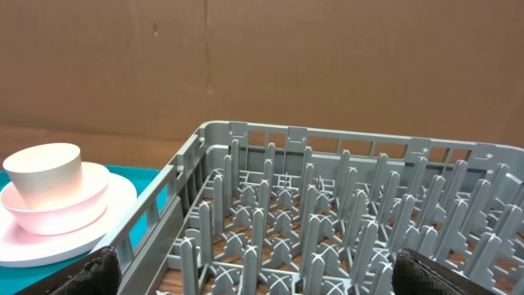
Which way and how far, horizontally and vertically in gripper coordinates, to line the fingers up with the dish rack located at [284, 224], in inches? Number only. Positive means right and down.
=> 1.4, 6.2
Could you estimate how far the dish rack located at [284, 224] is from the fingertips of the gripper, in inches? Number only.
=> 10.8
